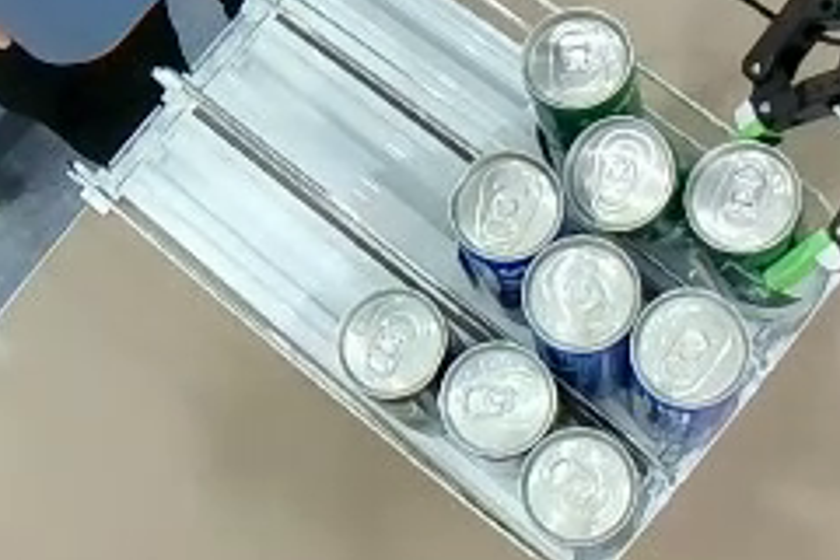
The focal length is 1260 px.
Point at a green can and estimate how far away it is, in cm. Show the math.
Location: (579, 61)
Endpoints: (561, 16), (597, 119)
Size in pixels = sqrt((597 - 561)**2 + (119 - 16)**2) = 109 px
Physical size ~ 5.0 cm
Distance from the camera = focal length * physical size / size in pixels = 1260 * 5.0 / 109 = 57.8 cm
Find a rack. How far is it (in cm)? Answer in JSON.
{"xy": [292, 173], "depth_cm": 72.9}
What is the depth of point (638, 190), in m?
0.536
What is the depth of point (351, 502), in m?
0.681
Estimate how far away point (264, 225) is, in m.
0.725
